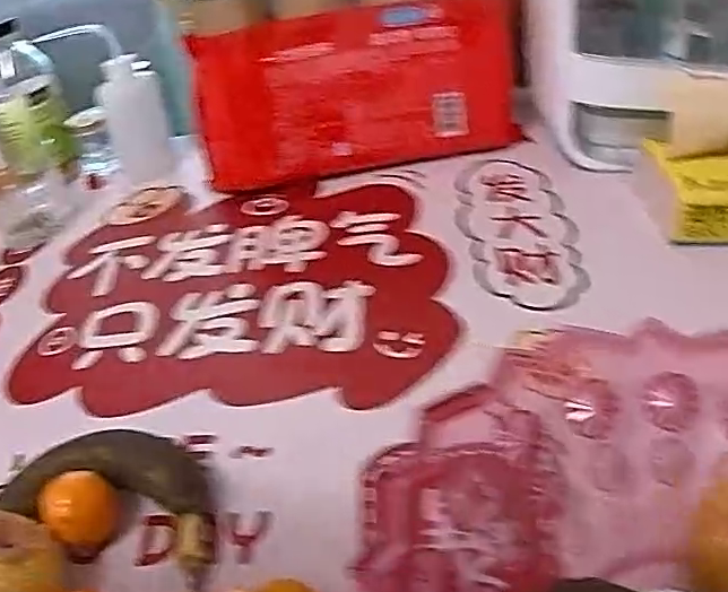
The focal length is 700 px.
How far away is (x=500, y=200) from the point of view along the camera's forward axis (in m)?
0.572

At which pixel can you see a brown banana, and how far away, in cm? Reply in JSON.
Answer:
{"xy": [120, 467], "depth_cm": 34.3}

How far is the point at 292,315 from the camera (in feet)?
1.547

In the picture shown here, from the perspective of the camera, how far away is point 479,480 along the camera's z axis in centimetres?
29.1

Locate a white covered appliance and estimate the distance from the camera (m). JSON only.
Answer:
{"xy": [685, 9], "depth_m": 0.507}

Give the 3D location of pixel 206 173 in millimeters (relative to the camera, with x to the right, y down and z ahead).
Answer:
(-155, -126, 673)

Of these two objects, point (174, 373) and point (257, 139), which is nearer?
point (174, 373)

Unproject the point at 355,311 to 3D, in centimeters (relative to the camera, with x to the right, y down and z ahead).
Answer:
(-0.6, 1.0, 46.8)

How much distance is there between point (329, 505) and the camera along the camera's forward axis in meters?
0.343

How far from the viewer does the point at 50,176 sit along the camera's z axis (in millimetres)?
620

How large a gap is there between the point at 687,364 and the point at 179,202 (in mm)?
469

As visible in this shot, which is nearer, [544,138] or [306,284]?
[306,284]

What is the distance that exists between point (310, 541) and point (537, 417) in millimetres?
127

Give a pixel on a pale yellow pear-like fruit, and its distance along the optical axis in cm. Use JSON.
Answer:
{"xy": [1, 580], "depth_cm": 26.1}

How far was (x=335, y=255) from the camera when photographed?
52.4cm

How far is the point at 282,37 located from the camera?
54.5 cm

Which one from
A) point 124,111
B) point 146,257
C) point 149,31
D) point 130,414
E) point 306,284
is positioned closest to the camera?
point 130,414

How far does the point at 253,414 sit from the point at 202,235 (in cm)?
22.3

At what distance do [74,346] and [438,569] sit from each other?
33.5cm

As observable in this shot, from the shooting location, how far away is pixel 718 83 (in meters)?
0.479
